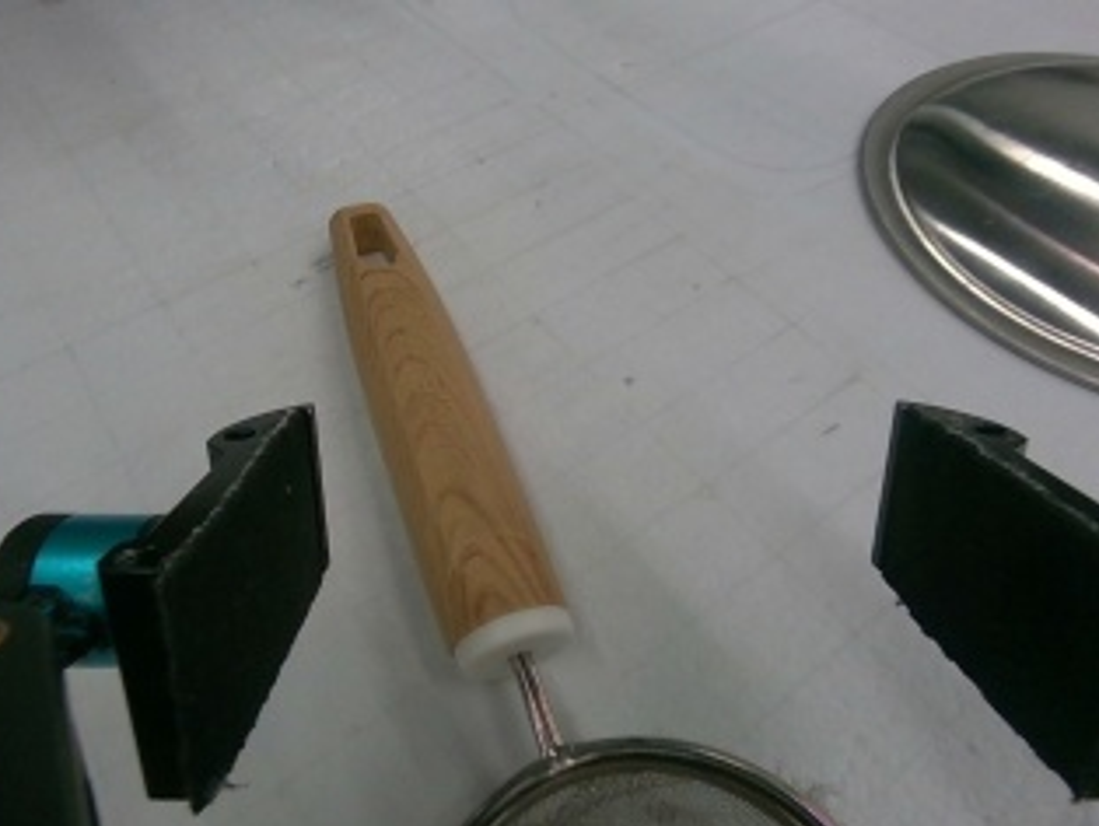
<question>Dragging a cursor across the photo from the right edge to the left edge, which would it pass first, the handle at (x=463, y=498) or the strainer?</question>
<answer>the strainer</answer>
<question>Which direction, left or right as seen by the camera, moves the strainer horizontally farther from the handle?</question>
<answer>right</answer>
